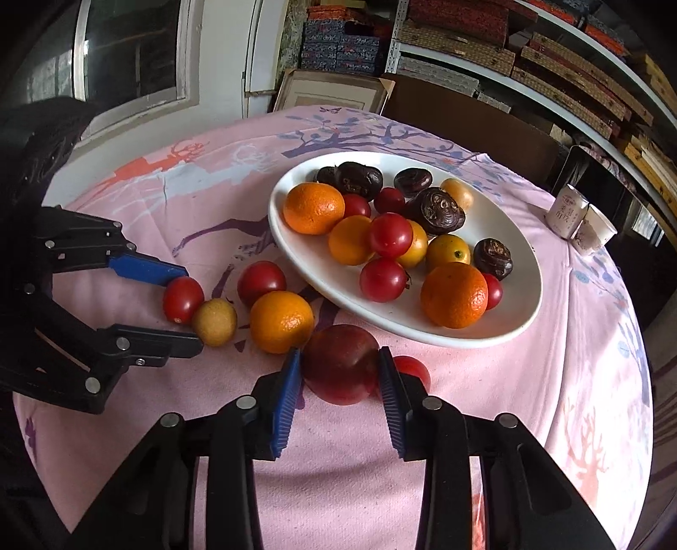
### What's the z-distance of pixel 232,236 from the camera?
0.211 metres.

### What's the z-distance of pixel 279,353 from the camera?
0.151 metres.

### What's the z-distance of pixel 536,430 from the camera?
0.125 metres.

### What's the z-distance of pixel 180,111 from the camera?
0.844 metres.

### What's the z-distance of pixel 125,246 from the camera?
0.125 metres.

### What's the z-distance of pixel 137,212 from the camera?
0.215 metres.

